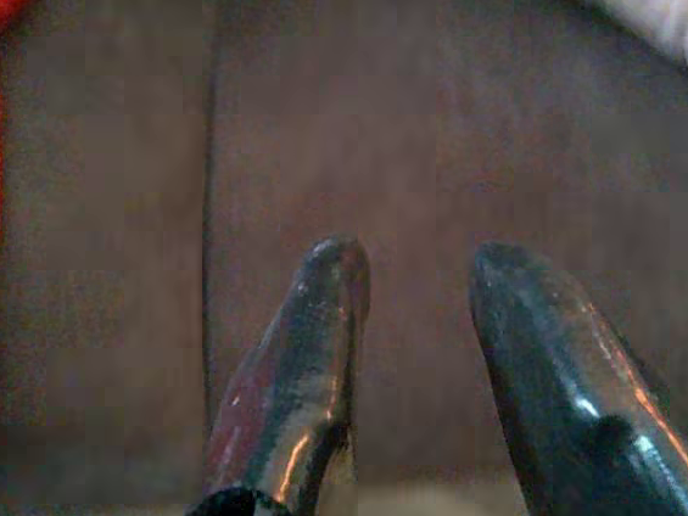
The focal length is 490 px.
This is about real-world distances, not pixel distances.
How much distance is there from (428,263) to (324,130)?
9.8 centimetres

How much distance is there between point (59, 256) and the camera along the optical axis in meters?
0.23

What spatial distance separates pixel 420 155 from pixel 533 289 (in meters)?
0.21

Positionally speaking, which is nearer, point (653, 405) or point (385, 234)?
point (653, 405)

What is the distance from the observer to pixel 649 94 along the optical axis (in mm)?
300

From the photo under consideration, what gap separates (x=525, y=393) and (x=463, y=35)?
0.31 m

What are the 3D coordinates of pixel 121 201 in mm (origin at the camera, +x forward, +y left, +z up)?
(251, 114, 29)

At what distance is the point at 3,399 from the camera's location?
8.57 inches

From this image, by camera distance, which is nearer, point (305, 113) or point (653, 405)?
point (653, 405)

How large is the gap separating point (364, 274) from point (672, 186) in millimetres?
263

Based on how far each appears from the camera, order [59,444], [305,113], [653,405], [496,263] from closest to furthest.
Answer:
[653,405] < [496,263] < [59,444] < [305,113]

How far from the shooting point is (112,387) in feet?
0.74

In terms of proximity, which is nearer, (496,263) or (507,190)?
(496,263)

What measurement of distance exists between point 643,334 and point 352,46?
236 millimetres

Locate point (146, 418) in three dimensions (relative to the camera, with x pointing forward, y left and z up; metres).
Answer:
(0.228, 0.091, -0.074)

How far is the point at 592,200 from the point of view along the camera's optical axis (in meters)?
0.26

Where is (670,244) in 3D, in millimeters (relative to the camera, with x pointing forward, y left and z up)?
(256, -176, 8)

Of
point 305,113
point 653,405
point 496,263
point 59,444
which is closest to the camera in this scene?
point 653,405

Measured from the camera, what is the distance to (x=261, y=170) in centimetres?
26.9

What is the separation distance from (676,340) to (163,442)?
25.4 centimetres

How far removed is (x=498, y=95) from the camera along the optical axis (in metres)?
0.29

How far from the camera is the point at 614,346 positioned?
0.06 m

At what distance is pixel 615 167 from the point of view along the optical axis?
0.27 meters
